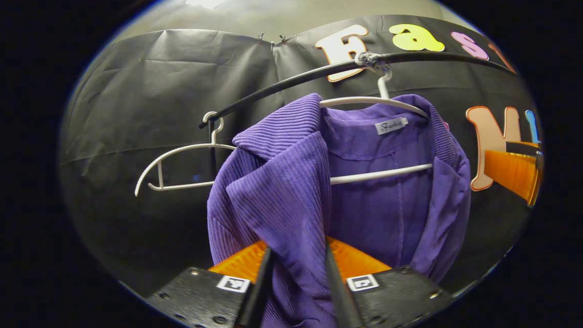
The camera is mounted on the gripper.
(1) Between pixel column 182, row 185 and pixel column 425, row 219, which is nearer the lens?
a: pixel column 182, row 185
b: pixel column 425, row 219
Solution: b
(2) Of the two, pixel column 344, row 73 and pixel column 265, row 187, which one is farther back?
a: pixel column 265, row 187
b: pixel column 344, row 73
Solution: b
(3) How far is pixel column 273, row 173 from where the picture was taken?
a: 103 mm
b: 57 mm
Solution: a
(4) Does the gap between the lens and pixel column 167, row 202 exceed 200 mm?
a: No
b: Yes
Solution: b
